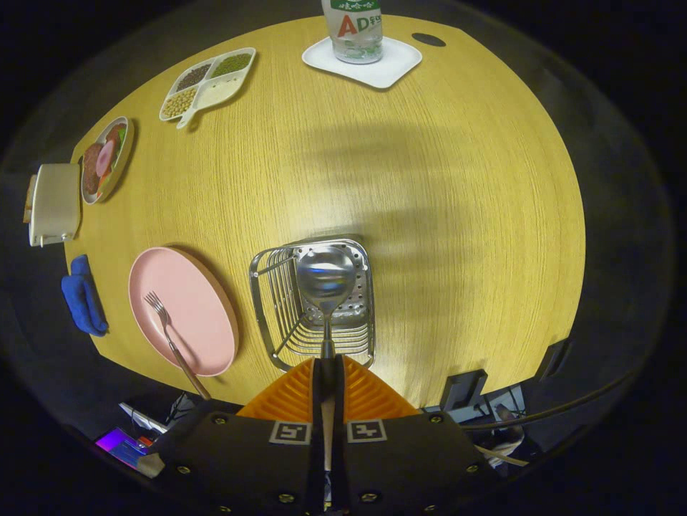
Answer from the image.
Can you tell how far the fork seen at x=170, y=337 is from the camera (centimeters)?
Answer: Approximately 26.1 cm
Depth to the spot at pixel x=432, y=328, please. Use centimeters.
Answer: Approximately 22.9 cm
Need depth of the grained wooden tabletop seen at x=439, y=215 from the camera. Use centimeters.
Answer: Approximately 21.9 cm
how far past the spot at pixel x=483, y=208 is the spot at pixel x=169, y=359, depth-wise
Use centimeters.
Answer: Approximately 3.3 cm
